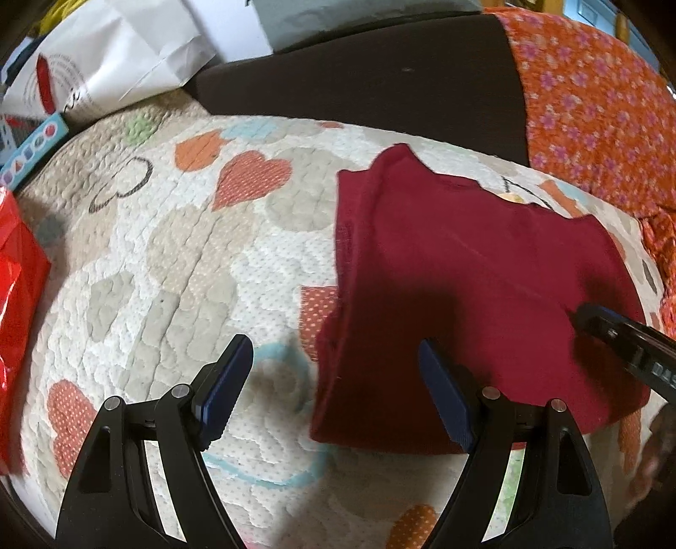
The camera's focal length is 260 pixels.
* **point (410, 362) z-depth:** 13.1 centimetres.
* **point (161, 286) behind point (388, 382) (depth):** 5.9 centimetres.
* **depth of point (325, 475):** 12.1 centimetres.
